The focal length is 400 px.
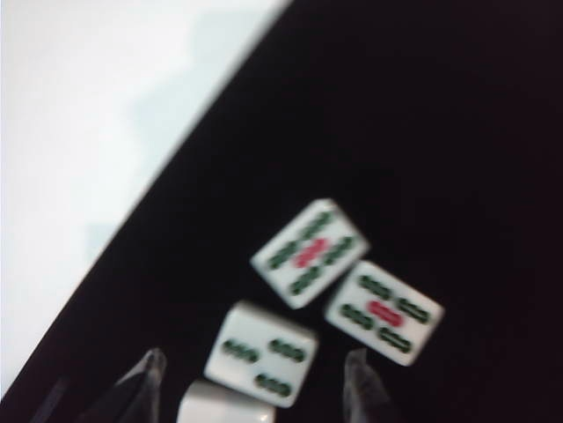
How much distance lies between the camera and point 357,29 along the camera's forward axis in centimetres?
20.9

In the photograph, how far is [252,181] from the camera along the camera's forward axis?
0.688ft

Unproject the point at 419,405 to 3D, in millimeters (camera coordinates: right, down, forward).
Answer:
(66, 98, 204)

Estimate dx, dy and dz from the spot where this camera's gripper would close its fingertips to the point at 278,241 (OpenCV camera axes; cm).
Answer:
(0.4, -2.4, 9.1)

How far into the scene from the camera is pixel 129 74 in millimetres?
215

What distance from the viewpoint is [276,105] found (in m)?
0.21

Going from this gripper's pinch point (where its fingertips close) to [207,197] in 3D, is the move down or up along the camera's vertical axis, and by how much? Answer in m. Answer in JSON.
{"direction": "up", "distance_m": 0.046}

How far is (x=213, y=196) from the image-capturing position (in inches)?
8.29

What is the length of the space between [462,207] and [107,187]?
0.611 ft

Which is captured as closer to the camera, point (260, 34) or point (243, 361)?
point (243, 361)

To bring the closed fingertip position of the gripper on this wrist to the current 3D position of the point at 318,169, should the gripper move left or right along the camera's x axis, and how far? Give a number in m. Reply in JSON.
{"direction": "right", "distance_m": 0.024}

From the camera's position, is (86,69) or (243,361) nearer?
(243,361)

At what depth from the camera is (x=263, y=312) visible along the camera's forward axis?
19.4 cm

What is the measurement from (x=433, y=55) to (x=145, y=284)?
191 millimetres

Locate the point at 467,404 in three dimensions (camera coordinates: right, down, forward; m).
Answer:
(0.091, 0.097, 0.204)

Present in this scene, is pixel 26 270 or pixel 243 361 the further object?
pixel 26 270

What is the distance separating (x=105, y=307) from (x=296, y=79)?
15.7 cm

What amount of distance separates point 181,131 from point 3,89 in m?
0.10

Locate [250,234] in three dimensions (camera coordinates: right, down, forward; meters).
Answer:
(-0.020, 0.012, 0.209)

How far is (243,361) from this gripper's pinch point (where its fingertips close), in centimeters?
10.0

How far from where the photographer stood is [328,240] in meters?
0.19

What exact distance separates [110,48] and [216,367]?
0.573 feet

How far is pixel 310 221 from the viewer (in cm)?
18.7

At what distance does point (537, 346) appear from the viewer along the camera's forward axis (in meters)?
0.20
